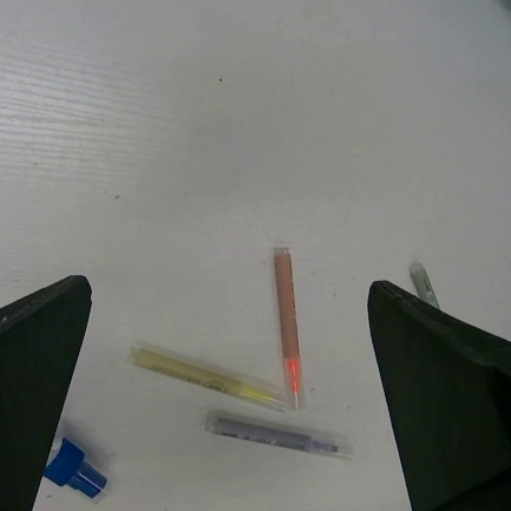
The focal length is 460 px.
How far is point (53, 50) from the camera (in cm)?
29.3
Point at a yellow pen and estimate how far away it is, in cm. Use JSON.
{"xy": [165, 362], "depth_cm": 30.6}
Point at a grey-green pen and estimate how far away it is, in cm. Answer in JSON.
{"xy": [427, 287], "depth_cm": 37.8}
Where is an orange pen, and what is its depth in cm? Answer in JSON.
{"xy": [283, 262], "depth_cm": 34.0}
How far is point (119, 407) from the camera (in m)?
0.302
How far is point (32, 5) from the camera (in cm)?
29.0
